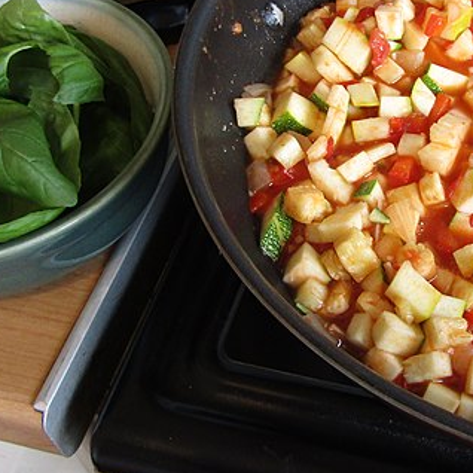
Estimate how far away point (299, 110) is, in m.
0.460
